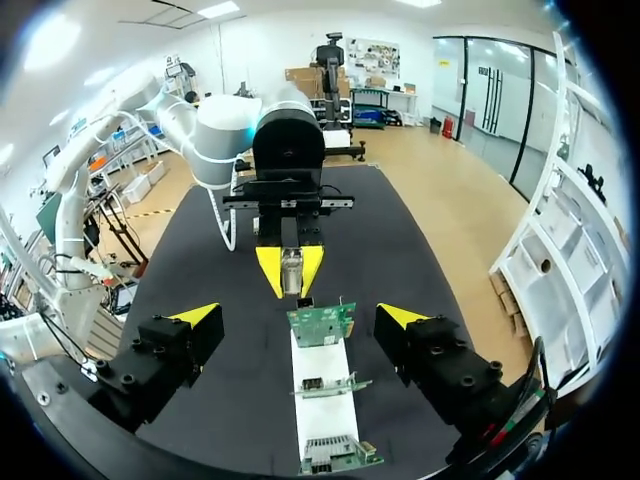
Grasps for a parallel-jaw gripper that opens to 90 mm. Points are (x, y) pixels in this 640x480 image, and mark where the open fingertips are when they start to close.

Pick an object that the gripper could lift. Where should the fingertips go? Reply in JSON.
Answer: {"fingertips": [[331, 371], [332, 401]]}

